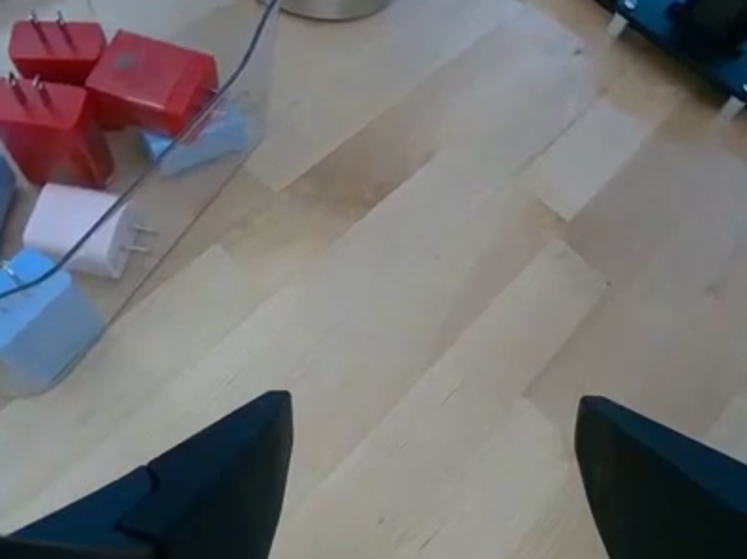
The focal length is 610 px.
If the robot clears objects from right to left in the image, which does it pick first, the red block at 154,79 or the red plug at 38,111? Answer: The red block
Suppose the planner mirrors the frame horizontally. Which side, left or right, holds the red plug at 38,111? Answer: Right
